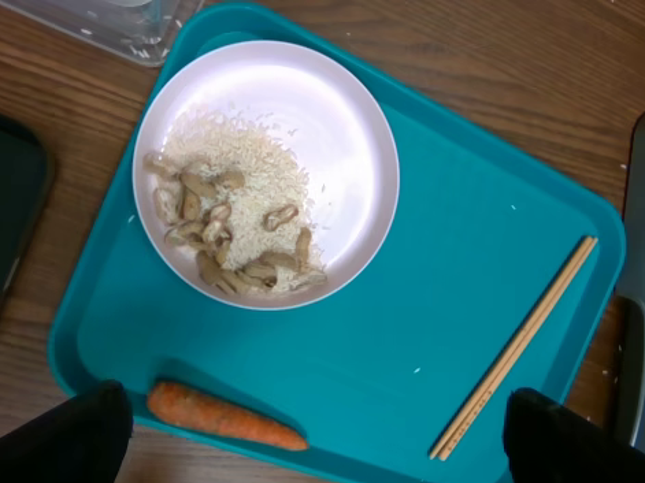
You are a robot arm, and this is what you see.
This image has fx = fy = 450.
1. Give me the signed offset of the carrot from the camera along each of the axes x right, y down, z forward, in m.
(-0.094, 0.109, 0.305)
